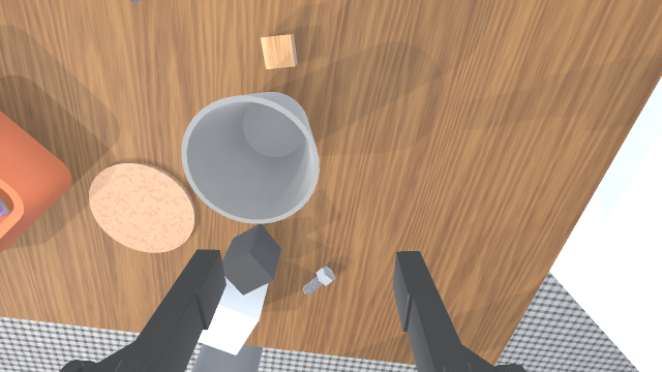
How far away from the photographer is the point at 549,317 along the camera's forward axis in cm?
133.9

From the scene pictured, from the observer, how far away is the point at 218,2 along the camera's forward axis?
8.63 inches

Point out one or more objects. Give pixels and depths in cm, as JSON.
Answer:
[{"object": "bolt", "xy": [321, 278], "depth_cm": 30.3}, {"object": "block", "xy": [251, 259], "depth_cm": 25.9}, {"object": "coaster", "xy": [142, 207], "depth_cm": 28.4}, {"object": "cube", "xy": [279, 51], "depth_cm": 21.4}, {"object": "cup", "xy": [251, 157], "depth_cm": 25.0}]

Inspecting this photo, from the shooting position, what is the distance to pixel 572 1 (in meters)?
0.218

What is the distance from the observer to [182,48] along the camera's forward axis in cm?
23.2

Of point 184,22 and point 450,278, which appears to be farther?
point 450,278

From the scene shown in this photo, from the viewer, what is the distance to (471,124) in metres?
0.254

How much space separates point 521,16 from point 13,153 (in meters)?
0.378

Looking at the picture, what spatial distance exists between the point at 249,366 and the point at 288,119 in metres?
0.370

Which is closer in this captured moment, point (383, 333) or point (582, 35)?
point (582, 35)

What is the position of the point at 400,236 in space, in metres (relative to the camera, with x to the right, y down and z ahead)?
(0.064, 0.046, 0.300)

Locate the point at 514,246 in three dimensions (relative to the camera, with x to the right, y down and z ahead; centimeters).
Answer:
(17.2, 5.7, 30.4)

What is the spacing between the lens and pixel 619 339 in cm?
47.1

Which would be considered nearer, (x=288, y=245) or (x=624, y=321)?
(x=288, y=245)

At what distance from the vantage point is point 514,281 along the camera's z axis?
322 mm

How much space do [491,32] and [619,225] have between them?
457 mm

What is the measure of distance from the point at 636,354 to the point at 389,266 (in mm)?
414

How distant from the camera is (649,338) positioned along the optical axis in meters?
0.432
